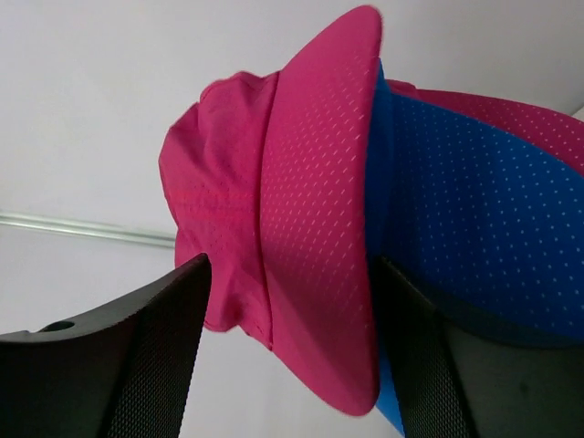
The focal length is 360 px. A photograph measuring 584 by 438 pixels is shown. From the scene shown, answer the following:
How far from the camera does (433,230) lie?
0.464 ft

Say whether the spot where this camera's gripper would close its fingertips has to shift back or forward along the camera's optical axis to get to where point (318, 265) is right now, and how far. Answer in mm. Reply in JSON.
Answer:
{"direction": "back", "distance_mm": 27}

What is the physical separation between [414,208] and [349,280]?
5.1cm

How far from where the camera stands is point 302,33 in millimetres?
404

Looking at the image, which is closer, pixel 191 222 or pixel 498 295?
pixel 498 295

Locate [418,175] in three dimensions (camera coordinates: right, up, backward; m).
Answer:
(0.052, 0.019, -0.152)

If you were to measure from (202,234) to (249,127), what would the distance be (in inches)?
2.26

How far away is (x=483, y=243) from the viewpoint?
135 mm

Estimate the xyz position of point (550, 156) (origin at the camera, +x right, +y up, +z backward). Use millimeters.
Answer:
(97, 25, -135)

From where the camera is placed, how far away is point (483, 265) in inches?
5.22

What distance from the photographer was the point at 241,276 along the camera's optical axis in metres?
0.161

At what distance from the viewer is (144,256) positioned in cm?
81.4

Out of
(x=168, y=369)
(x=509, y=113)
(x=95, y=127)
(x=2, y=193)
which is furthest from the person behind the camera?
(x=2, y=193)

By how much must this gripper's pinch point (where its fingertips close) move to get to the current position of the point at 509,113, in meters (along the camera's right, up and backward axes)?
(0.098, 0.066, -0.010)

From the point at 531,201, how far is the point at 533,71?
398mm

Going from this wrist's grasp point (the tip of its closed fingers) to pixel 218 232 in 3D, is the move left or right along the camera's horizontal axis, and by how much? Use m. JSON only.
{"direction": "left", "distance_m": 0.035}

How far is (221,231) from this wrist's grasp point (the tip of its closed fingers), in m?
0.039

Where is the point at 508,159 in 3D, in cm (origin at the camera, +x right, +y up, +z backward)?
(8.5, 2.5, -14.2)

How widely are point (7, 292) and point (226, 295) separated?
2.571 ft

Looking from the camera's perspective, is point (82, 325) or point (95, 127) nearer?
point (82, 325)

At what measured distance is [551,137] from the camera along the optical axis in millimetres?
146

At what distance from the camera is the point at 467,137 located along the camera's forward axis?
0.153m

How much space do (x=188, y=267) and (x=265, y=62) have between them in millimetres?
377

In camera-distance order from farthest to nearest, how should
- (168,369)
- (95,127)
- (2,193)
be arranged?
(2,193), (95,127), (168,369)

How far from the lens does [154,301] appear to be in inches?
3.71

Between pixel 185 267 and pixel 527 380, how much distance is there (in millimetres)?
104

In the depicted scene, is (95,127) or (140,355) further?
(95,127)
